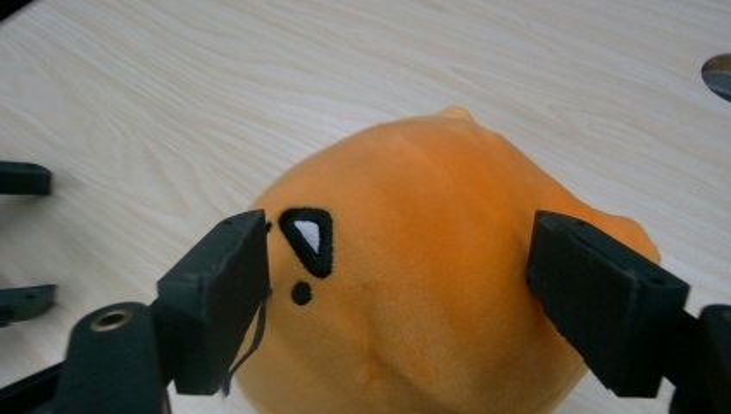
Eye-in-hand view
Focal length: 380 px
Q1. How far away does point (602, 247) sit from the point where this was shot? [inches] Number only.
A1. 2.8

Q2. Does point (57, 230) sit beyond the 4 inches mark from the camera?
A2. yep

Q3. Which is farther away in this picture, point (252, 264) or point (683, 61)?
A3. point (683, 61)

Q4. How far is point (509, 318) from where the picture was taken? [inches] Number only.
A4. 3.4

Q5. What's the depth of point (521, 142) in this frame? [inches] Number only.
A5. 9.4

